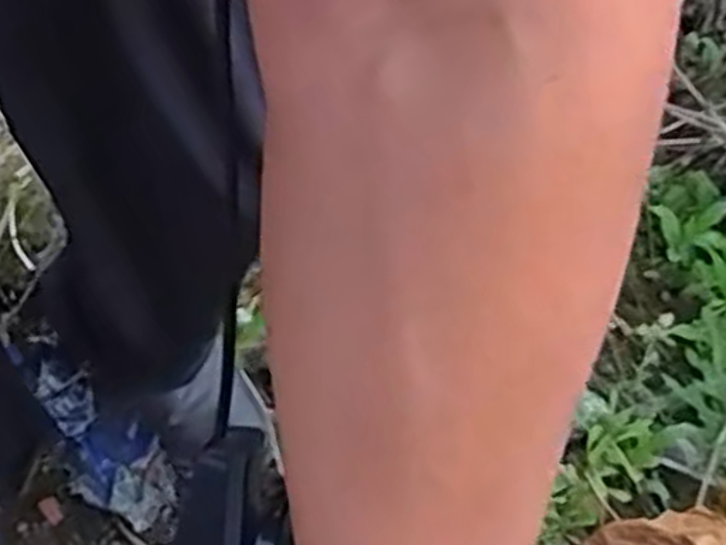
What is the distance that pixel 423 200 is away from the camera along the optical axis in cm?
19.4

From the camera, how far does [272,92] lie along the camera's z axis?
21.1 cm

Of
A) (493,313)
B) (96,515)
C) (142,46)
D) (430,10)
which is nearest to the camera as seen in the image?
(430,10)

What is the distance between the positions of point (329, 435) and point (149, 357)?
1.442 ft

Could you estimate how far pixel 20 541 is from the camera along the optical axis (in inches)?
37.10

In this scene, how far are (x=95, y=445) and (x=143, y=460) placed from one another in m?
0.05

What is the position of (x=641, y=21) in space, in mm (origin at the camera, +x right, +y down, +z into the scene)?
(48, -43, 180)

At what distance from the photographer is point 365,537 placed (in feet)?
0.74

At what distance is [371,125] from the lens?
194mm

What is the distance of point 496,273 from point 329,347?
41 mm

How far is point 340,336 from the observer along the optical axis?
212mm

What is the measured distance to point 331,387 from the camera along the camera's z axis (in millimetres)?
219

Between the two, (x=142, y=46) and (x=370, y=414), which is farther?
(x=142, y=46)

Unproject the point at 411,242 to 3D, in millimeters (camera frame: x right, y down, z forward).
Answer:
(9, -6, 196)

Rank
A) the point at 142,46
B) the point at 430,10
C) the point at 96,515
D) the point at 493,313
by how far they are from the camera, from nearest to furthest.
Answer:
the point at 430,10
the point at 493,313
the point at 142,46
the point at 96,515

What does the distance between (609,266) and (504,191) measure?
1.35 inches

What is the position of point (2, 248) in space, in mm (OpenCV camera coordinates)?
(-374, -25, 1017)

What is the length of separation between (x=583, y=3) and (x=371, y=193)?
0.171 feet

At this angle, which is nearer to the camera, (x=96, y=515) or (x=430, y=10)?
(x=430, y=10)

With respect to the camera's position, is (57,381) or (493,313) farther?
(57,381)

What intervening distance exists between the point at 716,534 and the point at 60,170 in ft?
2.08

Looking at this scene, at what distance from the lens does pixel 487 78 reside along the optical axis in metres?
0.18

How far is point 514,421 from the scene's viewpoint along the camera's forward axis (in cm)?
21.7
